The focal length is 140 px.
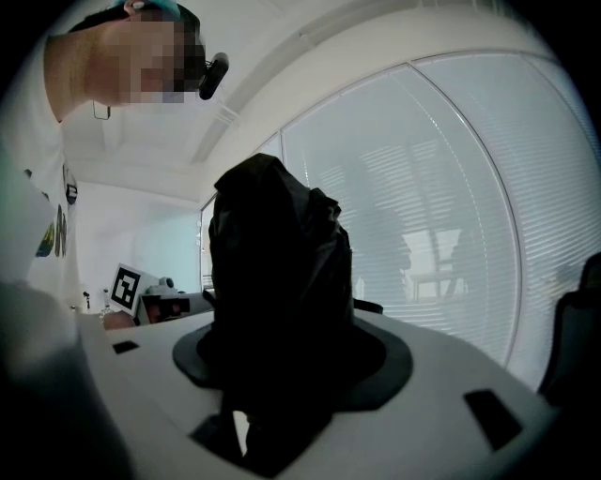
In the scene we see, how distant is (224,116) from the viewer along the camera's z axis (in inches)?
62.82

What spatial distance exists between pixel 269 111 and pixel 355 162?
1.332 m

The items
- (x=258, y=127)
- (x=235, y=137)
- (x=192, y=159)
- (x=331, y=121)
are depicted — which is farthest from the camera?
(x=192, y=159)

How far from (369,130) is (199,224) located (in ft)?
9.160

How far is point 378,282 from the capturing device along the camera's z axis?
583mm

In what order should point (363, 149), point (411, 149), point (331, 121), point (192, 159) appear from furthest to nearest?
point (192, 159)
point (331, 121)
point (363, 149)
point (411, 149)

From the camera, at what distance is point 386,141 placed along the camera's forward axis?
0.580 m

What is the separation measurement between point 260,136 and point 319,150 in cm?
85.5

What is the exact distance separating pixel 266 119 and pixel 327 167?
111.7cm

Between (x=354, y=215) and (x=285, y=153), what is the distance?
30.50 inches

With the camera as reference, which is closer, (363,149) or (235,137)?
(363,149)

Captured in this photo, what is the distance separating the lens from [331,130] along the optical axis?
0.784m

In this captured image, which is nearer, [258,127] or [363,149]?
[363,149]

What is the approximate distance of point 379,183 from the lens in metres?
0.607

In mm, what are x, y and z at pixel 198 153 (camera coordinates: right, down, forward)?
(-1953, -1645, 2129)

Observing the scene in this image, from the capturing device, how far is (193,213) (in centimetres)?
223.9

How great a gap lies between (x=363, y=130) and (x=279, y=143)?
72.9 centimetres

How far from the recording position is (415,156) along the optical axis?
1.628 feet

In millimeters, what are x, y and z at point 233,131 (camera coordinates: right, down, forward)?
(-1032, -1651, 1755)

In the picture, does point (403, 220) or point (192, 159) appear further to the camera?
point (192, 159)

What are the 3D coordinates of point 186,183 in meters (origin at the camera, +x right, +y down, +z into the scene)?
(-2.207, -1.078, 2.207)

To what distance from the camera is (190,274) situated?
2034 mm

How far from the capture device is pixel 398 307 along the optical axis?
516 mm
